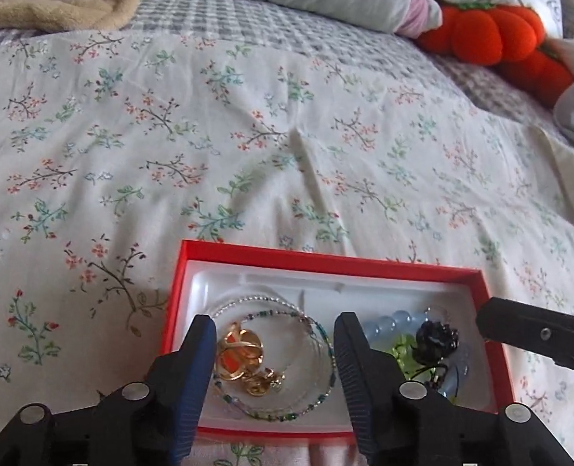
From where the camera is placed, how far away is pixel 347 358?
0.099 meters

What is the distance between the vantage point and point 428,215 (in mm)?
307

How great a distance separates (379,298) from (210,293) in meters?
0.093

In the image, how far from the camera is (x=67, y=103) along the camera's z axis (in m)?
0.316

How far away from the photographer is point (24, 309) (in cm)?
16.9

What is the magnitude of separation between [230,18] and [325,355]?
48.0 cm

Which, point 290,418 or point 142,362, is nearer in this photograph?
point 290,418

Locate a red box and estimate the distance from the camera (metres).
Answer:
(398,271), 0.192 metres

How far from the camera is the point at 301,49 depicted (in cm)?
41.6

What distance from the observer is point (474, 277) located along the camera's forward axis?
198 mm

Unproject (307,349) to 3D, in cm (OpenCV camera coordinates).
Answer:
(1.1, 5.9, 17.2)

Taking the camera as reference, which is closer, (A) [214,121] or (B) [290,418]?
(B) [290,418]

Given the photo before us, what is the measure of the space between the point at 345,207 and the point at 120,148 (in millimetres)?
208

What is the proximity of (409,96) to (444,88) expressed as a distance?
4.36 inches

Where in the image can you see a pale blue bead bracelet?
(393, 321)

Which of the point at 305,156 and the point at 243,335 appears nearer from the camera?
the point at 243,335

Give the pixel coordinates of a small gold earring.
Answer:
(262,384)

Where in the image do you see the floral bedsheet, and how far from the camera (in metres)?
(229, 134), 0.347 metres

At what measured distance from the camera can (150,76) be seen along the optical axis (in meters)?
0.337

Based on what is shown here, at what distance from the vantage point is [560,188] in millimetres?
426

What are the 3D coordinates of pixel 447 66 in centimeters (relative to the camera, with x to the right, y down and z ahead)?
(35.4, -36.1, 65.6)
